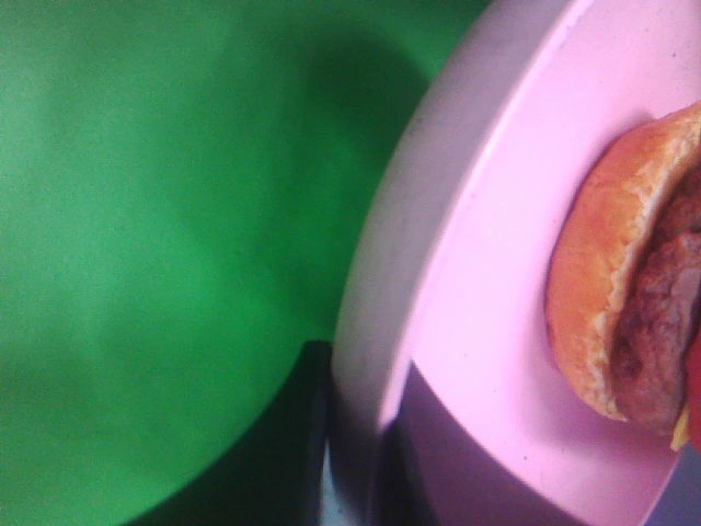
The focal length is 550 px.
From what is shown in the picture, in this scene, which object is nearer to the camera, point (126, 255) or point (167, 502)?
point (167, 502)

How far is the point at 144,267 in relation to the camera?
175mm

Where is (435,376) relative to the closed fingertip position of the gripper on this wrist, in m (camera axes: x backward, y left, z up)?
(-0.009, -0.020, 0.000)

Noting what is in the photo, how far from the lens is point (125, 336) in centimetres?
17.7

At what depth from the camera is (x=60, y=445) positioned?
0.171 metres

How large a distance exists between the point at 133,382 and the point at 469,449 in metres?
0.139

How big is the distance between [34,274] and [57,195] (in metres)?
0.023

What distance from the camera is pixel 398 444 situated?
0.286 feet

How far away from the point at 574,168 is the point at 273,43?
0.109 m

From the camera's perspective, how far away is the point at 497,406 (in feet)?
0.490

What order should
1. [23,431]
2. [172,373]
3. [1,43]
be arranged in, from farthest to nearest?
[172,373] → [23,431] → [1,43]

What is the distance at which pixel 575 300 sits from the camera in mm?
148

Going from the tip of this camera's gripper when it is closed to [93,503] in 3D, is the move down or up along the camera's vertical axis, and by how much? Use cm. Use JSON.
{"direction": "down", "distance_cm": 5.6}

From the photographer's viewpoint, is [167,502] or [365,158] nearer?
[167,502]

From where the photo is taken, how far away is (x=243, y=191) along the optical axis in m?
0.198

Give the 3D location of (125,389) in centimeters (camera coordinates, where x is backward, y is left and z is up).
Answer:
(-18.3, 7.5, -4.8)

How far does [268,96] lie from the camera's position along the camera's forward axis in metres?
0.195

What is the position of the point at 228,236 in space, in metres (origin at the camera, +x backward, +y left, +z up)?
(-0.197, 0.044, 0.003)

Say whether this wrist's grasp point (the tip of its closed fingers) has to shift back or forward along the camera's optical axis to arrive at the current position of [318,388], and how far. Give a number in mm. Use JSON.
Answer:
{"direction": "back", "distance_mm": 24}

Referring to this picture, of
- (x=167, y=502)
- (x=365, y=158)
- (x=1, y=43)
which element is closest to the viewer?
(x=167, y=502)

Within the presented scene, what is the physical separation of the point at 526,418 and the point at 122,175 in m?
0.136

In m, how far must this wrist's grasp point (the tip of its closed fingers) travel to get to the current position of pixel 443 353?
0.025

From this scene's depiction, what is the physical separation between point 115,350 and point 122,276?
2.5 centimetres

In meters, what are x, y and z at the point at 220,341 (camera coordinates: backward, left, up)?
(-0.208, 0.049, -0.037)

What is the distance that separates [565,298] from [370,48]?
0.428 ft

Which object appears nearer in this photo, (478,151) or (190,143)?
(478,151)

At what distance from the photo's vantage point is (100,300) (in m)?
0.167
